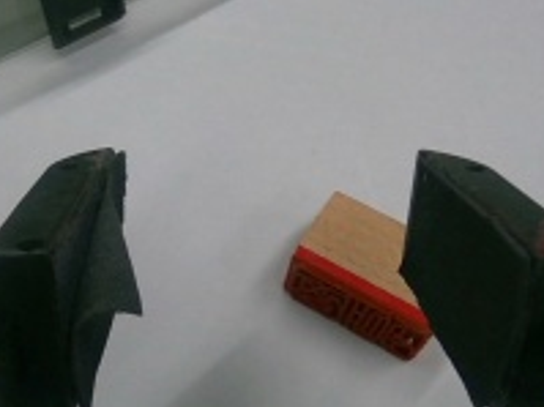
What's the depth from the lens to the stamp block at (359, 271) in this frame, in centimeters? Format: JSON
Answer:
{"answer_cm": 13.3}
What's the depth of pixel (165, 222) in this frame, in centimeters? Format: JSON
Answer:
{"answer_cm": 15.3}
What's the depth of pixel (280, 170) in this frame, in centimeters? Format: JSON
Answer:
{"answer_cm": 17.0}
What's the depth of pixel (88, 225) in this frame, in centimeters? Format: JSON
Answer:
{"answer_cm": 8.8}
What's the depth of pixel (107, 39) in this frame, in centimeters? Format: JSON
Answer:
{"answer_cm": 19.6}
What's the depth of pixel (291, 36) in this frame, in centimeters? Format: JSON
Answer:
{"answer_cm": 21.1}
